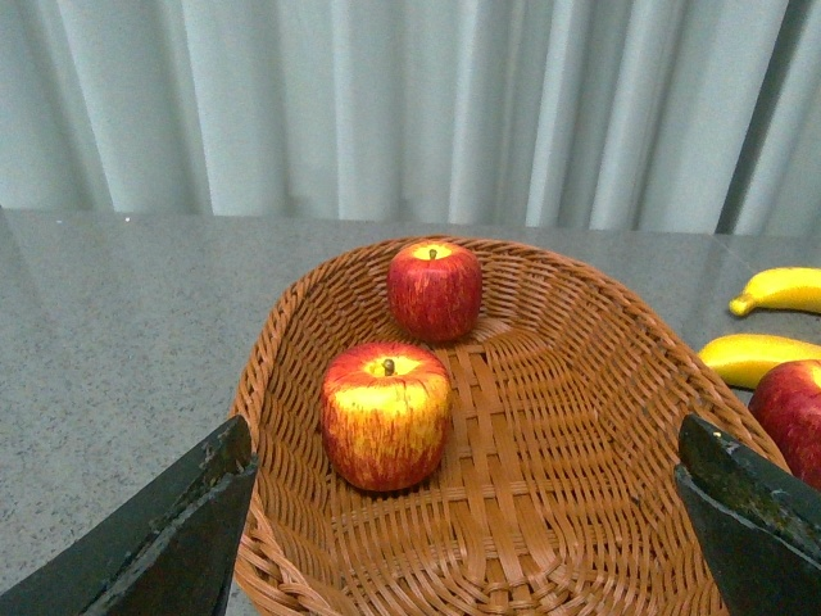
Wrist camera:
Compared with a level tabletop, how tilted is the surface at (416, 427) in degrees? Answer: Approx. 73°.
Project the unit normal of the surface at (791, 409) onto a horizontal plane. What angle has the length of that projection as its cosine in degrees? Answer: Approx. 28°.
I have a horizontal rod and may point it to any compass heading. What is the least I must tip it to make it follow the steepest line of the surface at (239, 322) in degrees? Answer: Approx. 0°.
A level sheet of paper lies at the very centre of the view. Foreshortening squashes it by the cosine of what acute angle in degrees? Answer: Approx. 61°.
